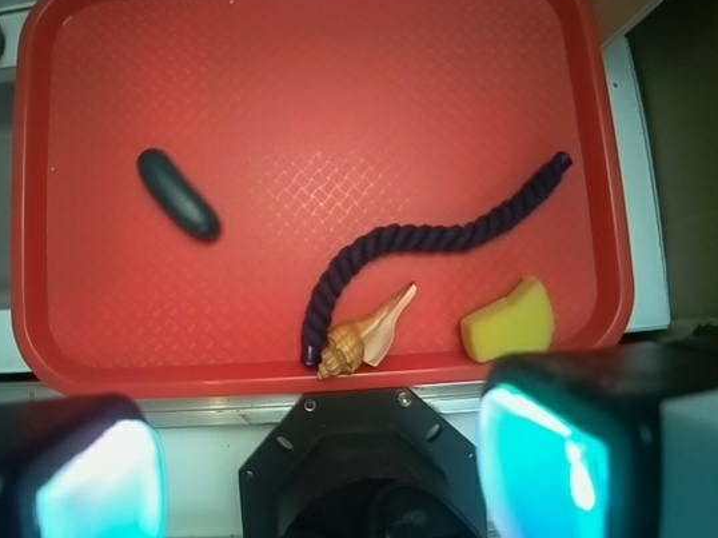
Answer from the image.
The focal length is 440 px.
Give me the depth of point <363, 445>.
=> about 246 mm
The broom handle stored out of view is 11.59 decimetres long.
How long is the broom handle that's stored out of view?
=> The broom handle is 11.59 decimetres long.
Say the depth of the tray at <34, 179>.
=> about 274 mm
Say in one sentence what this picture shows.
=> It shows a few small objects, including a seashell and a twisted rope, spread out on a tray beneath my gripper.
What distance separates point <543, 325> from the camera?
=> about 276 mm
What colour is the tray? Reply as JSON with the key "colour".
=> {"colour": "red"}
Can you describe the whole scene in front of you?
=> I'm looking down at a red tray with a textured surface, resting on a pale surface. On it are a dark, rounded elongated object, a dark twisted rope, a spiral seashell and a yellow block-like piece. Parts of my gripper show along the bottom edge, with a bright cyan glow on both sides.
